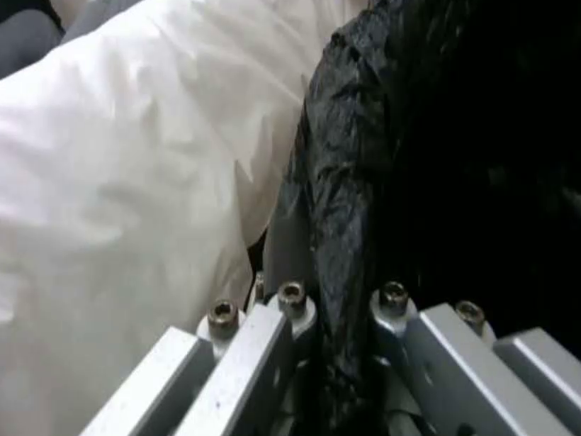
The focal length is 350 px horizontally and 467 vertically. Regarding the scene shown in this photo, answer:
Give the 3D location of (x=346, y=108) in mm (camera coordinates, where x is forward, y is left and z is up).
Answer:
(115, -18, 27)

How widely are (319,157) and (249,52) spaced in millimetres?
346

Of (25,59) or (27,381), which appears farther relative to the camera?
(25,59)

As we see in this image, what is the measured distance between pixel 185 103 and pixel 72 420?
219 millimetres

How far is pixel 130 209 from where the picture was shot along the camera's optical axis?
0.278 metres

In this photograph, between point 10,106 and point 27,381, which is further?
point 10,106

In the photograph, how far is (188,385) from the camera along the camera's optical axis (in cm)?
8.0

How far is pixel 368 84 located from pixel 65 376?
0.815ft

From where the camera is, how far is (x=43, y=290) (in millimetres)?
232

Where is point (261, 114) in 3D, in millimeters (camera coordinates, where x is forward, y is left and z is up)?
(407, 34, 91)

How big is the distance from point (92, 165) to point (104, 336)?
3.89 inches

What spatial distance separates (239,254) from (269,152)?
0.106 metres

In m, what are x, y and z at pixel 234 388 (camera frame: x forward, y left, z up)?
(0.072, 0.011, -0.026)

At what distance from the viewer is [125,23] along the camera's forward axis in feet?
1.099

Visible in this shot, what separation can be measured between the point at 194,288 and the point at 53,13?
1.701 m

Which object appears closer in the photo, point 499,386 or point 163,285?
point 499,386

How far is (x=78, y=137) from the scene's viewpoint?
0.268 meters

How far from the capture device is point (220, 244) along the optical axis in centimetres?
33.1

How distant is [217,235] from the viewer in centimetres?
33.0

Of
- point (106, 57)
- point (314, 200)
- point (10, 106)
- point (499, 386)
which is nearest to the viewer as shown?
point (499, 386)

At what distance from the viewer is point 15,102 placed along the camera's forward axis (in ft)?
0.845

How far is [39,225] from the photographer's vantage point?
23.6cm

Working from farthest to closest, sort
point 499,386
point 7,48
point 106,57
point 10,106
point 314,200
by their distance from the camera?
1. point 7,48
2. point 106,57
3. point 10,106
4. point 314,200
5. point 499,386
